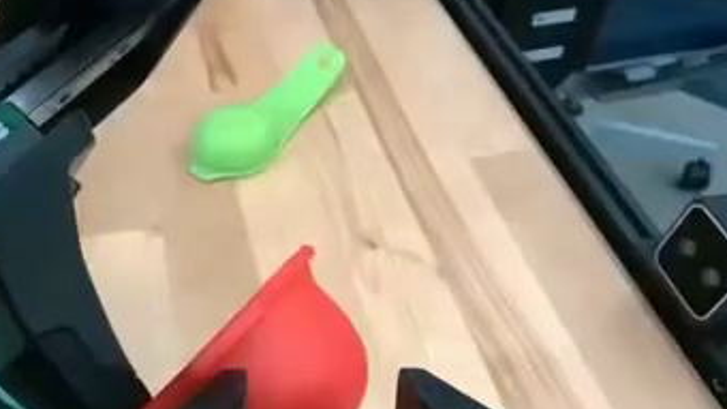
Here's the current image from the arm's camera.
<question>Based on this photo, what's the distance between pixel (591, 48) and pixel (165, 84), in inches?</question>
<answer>19.9</answer>
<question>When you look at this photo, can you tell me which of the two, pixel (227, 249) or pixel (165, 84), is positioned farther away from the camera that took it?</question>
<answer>pixel (165, 84)</answer>
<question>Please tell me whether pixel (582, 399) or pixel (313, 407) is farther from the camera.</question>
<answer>pixel (582, 399)</answer>
